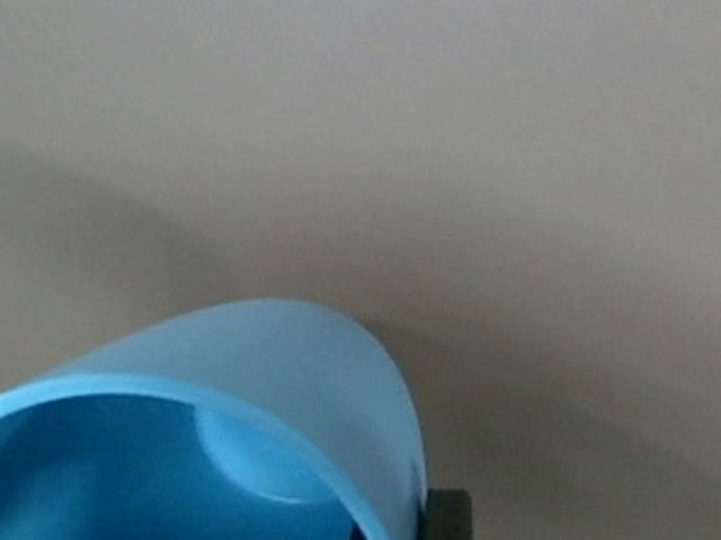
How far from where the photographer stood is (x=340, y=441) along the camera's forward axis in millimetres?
143

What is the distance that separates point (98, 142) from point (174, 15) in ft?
0.13

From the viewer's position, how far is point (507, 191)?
266mm

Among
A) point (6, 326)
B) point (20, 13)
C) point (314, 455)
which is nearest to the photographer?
point (314, 455)

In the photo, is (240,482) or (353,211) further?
(353,211)

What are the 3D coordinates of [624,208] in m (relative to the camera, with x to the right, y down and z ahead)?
(0.076, -0.018, 0.266)

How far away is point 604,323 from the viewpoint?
27.6 centimetres

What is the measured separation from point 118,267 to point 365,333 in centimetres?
7.2

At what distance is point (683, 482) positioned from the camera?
11.37 inches

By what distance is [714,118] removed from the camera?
0.846 ft

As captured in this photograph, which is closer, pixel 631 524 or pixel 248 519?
pixel 248 519

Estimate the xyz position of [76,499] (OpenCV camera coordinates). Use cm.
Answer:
(-5.4, 4.4, 19.5)

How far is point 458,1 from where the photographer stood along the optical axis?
0.828 ft

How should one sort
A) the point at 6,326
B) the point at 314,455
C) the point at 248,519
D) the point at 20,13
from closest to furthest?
the point at 314,455, the point at 248,519, the point at 20,13, the point at 6,326

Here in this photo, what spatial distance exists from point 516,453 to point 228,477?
0.10 meters

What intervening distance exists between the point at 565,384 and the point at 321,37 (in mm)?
124

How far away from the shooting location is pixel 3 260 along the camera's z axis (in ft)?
0.91

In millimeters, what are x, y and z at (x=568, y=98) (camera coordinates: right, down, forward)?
(58, -48, 258)

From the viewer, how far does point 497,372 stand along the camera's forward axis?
11.06 inches

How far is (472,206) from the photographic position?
268mm

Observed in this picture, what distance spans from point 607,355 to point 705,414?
0.121ft

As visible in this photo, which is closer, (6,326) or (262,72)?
(262,72)

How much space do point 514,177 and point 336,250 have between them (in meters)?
0.06
